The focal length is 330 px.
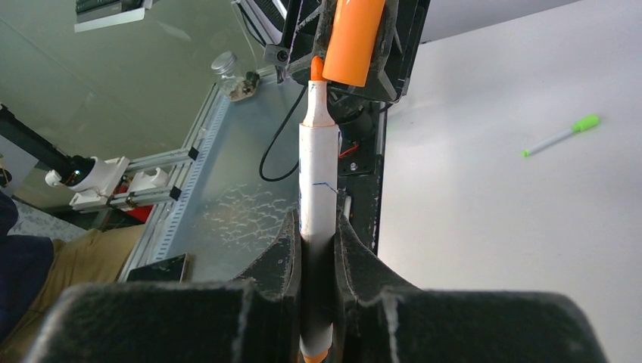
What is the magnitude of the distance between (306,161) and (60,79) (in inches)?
74.50

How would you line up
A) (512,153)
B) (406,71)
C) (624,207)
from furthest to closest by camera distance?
(512,153) → (624,207) → (406,71)

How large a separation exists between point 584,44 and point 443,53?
0.235m

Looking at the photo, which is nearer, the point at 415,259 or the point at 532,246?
the point at 532,246

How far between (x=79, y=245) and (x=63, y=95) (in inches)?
40.69

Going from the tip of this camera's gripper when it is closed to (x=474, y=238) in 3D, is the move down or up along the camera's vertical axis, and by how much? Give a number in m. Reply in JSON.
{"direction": "down", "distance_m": 0.061}

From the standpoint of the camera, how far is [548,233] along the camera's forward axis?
41.1 cm

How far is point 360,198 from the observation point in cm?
56.3

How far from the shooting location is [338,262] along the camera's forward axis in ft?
0.296

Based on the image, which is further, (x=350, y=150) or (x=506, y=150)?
(x=350, y=150)

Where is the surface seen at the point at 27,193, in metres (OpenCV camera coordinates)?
(-1.729, 0.067, 1.885)

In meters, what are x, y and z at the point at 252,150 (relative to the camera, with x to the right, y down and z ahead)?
(-0.167, -0.073, 0.767)

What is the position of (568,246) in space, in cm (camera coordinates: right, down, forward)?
(29.9, 7.9, 39.4)

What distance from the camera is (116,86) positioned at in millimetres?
1520

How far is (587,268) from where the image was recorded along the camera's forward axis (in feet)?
1.229

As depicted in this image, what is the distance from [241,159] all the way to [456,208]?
494 mm

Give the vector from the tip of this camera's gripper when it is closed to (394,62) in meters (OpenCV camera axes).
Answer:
(0.038, -0.079, 0.019)

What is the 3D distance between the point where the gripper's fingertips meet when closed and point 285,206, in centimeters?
48.1

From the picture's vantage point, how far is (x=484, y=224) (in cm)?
45.1

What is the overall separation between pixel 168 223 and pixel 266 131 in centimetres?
31.3

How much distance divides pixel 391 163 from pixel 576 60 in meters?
0.343

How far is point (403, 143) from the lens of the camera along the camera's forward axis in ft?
1.937

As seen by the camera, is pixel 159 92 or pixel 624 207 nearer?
pixel 624 207

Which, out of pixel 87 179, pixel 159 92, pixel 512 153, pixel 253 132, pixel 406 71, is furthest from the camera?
pixel 159 92

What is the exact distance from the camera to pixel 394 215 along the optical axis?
520 millimetres

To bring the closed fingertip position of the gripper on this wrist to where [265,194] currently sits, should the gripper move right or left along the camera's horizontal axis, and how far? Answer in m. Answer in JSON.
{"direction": "left", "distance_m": 0.117}

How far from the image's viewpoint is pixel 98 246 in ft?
2.973
